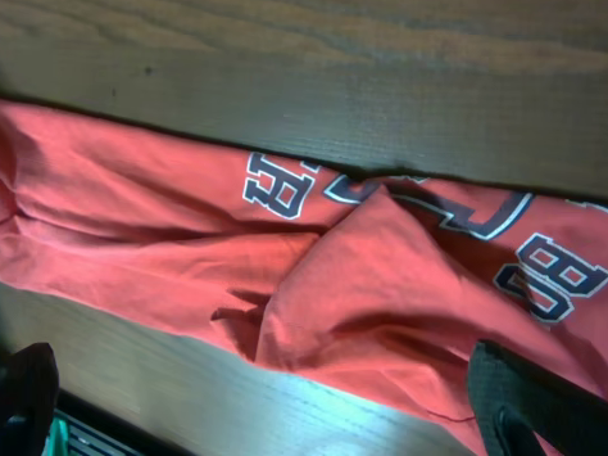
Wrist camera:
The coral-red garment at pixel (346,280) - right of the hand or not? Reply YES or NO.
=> YES
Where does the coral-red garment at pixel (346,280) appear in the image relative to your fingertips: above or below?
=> above
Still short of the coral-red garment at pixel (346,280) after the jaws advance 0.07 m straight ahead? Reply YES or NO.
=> YES
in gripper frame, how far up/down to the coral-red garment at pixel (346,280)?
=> 0.067 m down
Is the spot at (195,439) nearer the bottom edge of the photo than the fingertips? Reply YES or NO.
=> YES
